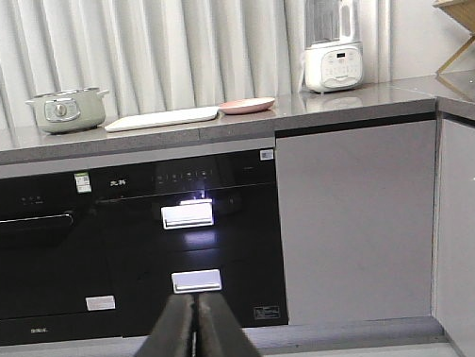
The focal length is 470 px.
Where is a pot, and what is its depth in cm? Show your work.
Pixel: (68, 110)
Edges: (35, 116), (103, 105)
Size in the image = √((103 - 35)² + (116 - 105)²) = 69 px
Actual size ≈ 23.9 cm
Depth = focal length · actual size / size in the image = 470 · 23.9 / 69 = 162.8 cm
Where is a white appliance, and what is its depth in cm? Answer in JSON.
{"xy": [334, 46], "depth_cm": 170.9}
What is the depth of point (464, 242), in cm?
129.4
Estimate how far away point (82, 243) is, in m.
1.571
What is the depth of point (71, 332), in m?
1.700
